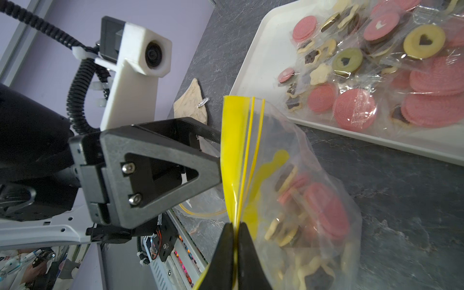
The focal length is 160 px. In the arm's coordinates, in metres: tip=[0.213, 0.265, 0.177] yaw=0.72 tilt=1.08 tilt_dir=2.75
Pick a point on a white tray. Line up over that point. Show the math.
White tray: pixel (271, 54)
Going straight down, the gripper lands at: (317, 229)
Offset right in the picture: about -0.026 m
Offset up in the picture: about 0.313 m
Picture right, in the arm's axes = (cos(yaw), sin(yaw)) = (cos(0.72), sin(0.72)) = (0.752, 0.659)
Picture up, in the arm's axes = (-sin(yaw), cos(yaw)) = (-0.659, 0.752)
Move = offset right * picture right + offset up * picture up = -0.026 * (0.752, 0.659) + 0.313 * (-0.659, 0.752) = (-0.226, 0.218) m
New position = tip + move = (0.213, 0.265) + (-0.226, 0.218) = (-0.013, 0.483) m
Length of the move = sqrt((-0.226)^2 + 0.218^2) = 0.314 m
Lined up before the move (within 0.02 m)? 0.314 >= 0.02, so no
